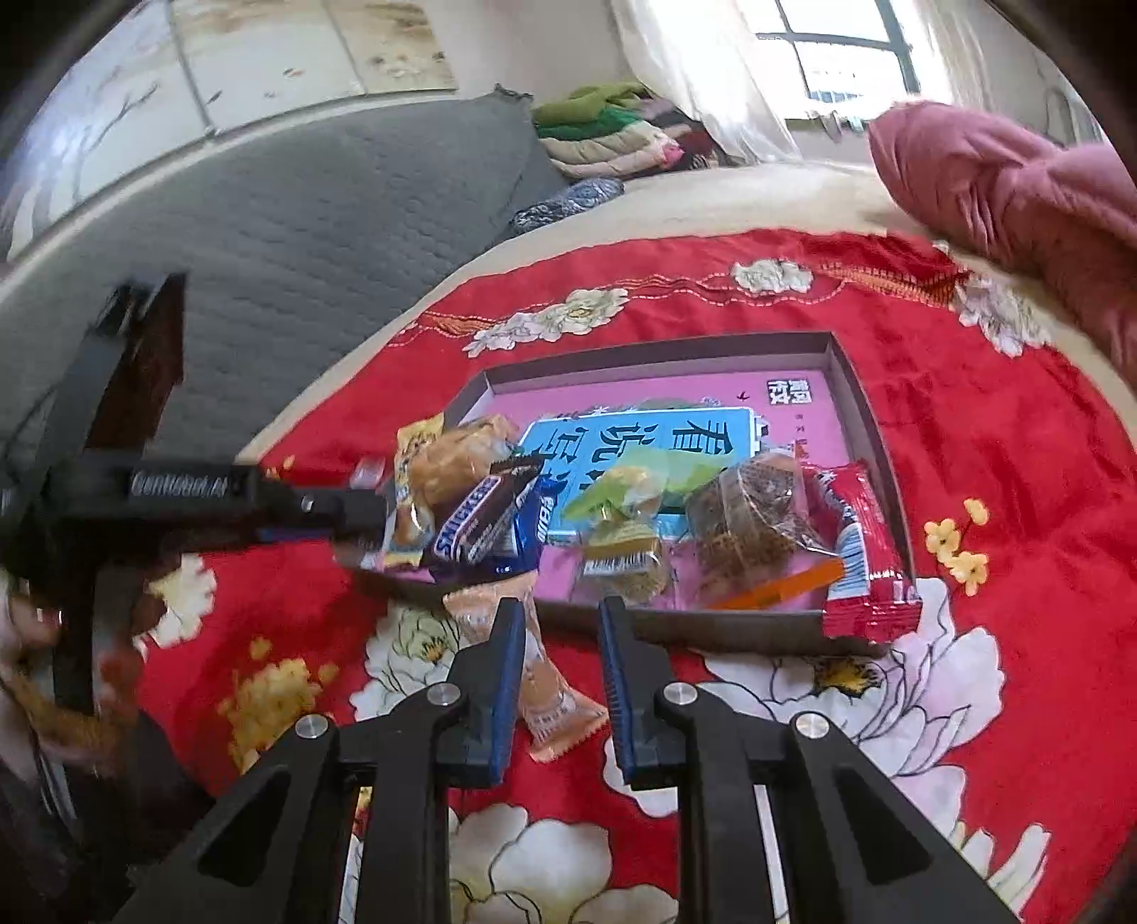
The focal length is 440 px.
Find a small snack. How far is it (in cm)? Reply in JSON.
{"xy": [487, 511], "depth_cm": 21.1}
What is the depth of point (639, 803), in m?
0.13
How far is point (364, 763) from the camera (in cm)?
6.3
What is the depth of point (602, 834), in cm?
12.4
